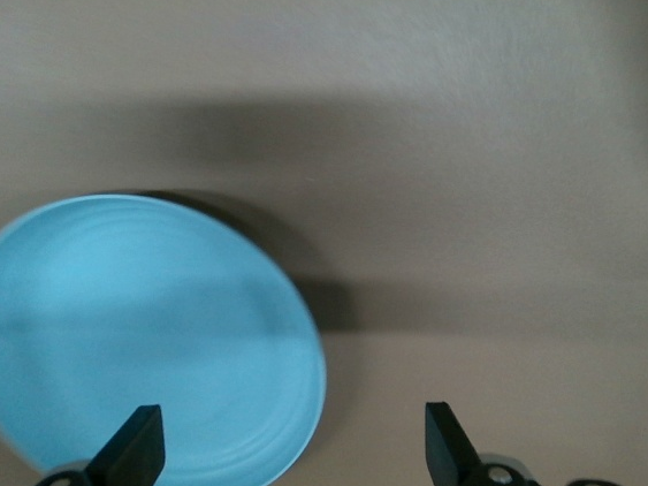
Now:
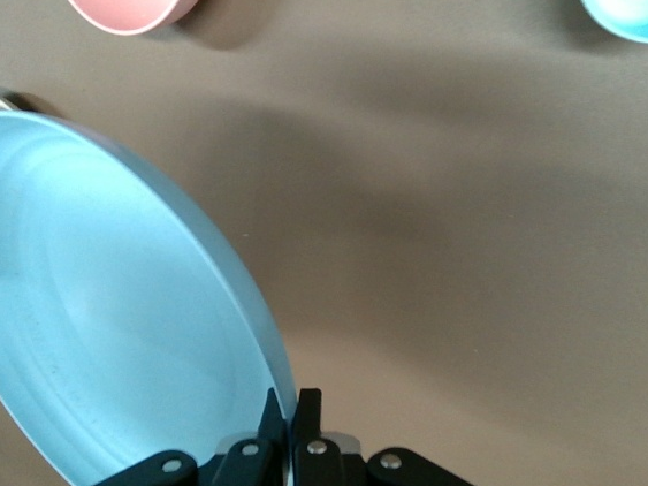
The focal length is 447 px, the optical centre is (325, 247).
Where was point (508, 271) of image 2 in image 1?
[322, 254]
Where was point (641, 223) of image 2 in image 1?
[454, 148]
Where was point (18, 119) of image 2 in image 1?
moved
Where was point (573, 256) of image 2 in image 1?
[392, 211]
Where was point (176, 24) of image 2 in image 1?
out of view
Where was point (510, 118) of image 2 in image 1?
[258, 45]
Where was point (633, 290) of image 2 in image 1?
[471, 235]
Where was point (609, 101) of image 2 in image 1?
out of view
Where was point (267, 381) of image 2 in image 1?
moved
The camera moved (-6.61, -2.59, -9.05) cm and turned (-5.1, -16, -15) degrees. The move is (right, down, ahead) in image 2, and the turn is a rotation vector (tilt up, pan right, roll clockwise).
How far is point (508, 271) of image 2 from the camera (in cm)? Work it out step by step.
In image 1: (322, 254)
Lens distortion: small
Corrected for the turn = (322, 254) rotated by (5.1, 16, 15) degrees = (452, 230)
Disparity in x = 452 − 508 = -56 px
Pixels from centre = 452 − 325 = 127 px
Depth = (focal length × move right − pixels from centre × move ahead) ÷ disparity = (447 × (-6.61) − 127 × (-9.05)) ÷ (-56) = (-2954.67 − (-1149.35)) ÷ (-56) = -1805.32 ÷ (-56) = 32.2 cm
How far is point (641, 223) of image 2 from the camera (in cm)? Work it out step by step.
In image 1: (454, 148)
Lens distortion: small
Corrected for the turn = (454, 148) rotated by (5.1, 16, 15) degrees = (641, 149)
Disparity in y = 149 − 223 = -74 px
Pixels from centre = 149 − 247 = -98 px
Depth = (focal length × move down − pixels from centre × move ahead) ÷ disparity = (447 × (-2.59) − (-98) × (-9.05)) ÷ (-74) = (-1157.73 − 886.9) ÷ (-74) = -2044.63 ÷ (-74) = 27.6 cm
